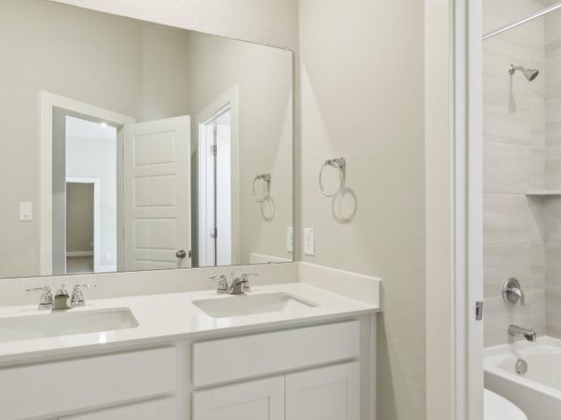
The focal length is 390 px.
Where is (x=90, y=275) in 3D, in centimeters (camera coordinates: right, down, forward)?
(-79, 27, 153)

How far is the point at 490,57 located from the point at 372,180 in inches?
54.6

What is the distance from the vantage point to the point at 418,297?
4.44 ft

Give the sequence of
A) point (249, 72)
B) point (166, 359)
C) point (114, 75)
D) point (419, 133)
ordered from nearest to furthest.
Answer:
point (166, 359)
point (419, 133)
point (114, 75)
point (249, 72)

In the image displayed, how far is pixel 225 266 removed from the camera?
184cm

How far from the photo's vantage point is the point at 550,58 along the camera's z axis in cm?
252

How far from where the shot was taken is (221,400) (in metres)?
1.22

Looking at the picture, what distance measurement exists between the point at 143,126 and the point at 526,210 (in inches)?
88.4

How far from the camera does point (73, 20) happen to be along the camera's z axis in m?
1.53

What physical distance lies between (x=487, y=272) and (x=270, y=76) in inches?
64.4

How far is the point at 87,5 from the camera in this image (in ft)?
5.16

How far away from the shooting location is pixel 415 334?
137cm

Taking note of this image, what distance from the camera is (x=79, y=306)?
141cm

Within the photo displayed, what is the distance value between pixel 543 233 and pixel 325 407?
190 centimetres

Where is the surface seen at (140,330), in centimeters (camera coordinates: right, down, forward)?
(-44, 38, 116)

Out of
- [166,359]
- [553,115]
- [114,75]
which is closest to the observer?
[166,359]

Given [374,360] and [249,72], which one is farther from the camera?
[249,72]

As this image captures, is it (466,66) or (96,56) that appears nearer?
(466,66)

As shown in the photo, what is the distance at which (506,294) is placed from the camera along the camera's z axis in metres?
2.36

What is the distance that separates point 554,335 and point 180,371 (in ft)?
7.84

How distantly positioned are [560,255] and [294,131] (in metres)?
1.78

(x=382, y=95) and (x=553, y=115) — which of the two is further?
(x=553, y=115)

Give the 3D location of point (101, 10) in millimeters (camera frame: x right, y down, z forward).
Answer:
(-769, -855, 1601)
